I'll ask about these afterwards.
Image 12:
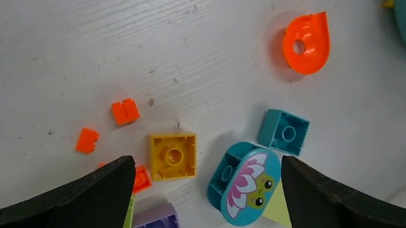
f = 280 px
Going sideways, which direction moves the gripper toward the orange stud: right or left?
left
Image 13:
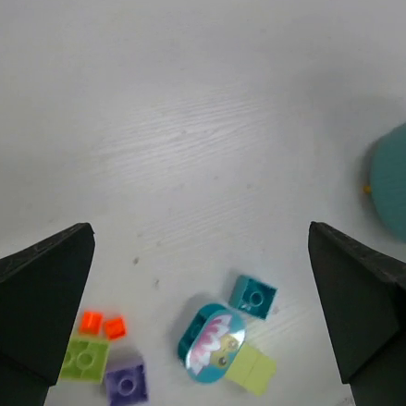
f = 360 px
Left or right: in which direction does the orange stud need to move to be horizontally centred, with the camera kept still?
right
